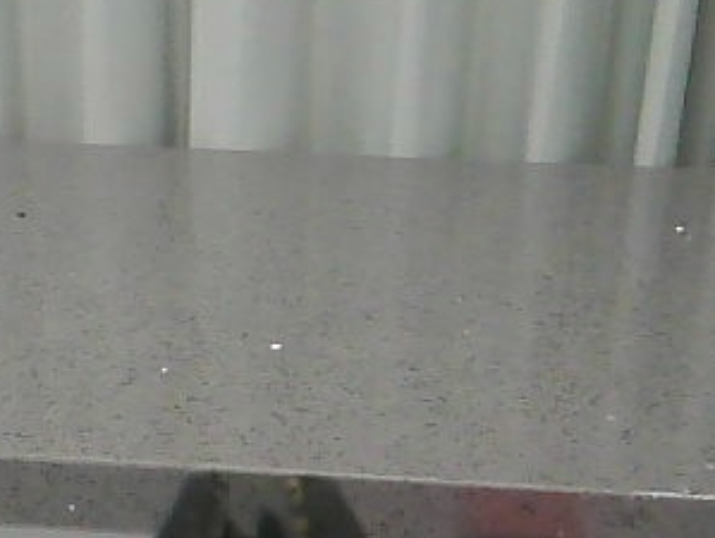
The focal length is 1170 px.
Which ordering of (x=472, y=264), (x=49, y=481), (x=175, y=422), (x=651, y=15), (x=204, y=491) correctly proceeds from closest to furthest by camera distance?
(x=204, y=491), (x=49, y=481), (x=175, y=422), (x=472, y=264), (x=651, y=15)

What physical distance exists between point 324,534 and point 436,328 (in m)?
0.653

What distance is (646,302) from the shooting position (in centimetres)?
82.2

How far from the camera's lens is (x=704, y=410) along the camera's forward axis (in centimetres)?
66.8

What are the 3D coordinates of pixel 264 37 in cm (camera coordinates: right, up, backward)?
(-9.1, 22.7, -114.8)

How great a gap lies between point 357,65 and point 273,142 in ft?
0.372

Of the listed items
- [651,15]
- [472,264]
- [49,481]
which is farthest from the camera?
[651,15]

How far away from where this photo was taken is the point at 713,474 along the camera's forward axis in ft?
1.962

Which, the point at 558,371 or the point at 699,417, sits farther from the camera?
the point at 558,371

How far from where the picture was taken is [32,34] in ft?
3.881

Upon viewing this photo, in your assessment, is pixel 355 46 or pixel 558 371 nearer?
pixel 558 371

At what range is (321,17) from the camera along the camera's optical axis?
1.173m

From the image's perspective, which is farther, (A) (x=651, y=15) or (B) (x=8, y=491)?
(A) (x=651, y=15)

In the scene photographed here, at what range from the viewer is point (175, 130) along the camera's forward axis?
1.221 metres

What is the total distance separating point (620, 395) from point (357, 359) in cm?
15.3

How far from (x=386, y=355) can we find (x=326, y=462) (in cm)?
14.1

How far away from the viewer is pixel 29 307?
761 mm

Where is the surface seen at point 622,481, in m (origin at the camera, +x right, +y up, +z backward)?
(0.130, -0.105, -0.586)

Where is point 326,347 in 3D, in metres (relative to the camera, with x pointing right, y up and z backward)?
(-0.019, -0.049, -0.722)

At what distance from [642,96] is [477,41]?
16.9 cm

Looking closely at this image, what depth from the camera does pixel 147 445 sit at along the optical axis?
0.594 m

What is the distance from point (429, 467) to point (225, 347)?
179mm

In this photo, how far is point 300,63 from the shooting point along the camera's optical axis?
1183mm
